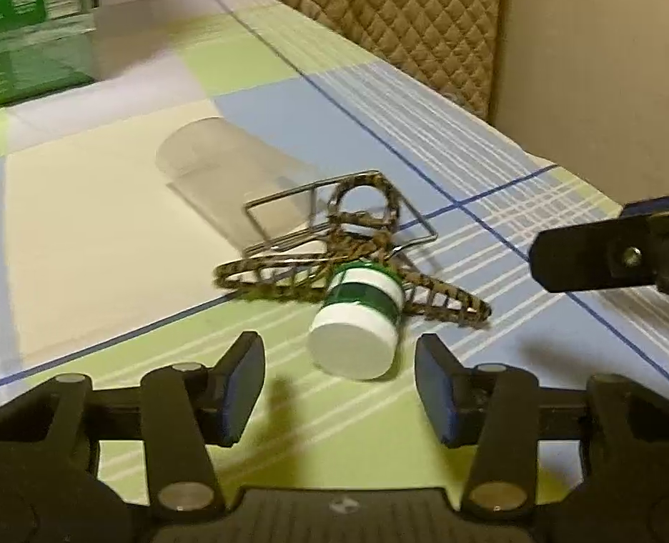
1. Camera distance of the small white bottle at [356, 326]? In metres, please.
The small white bottle at [356, 326] sits about 0.177 metres away.
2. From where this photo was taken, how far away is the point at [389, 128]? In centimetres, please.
33.1 centimetres, roughly.
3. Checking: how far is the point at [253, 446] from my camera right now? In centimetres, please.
Depth: 17.4 centimetres.
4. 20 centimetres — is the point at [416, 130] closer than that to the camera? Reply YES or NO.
NO
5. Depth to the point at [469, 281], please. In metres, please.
0.235 metres or so.
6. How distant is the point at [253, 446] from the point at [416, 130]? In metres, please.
Close to 0.231 metres.
